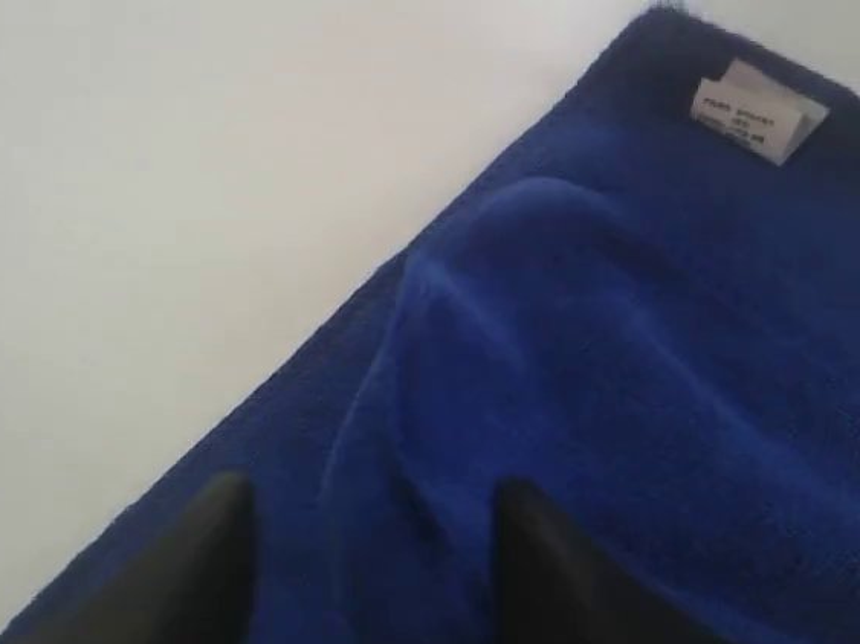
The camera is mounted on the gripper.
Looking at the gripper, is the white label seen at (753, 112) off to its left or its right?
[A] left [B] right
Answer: [B] right
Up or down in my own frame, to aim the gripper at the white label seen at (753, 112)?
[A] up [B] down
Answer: [A] up
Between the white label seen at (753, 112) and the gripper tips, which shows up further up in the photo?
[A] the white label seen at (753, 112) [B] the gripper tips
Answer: [A] the white label seen at (753, 112)
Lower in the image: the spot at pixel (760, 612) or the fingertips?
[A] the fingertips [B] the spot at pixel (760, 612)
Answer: [B] the spot at pixel (760, 612)
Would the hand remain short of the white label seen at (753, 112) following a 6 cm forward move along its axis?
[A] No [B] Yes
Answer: [B] Yes
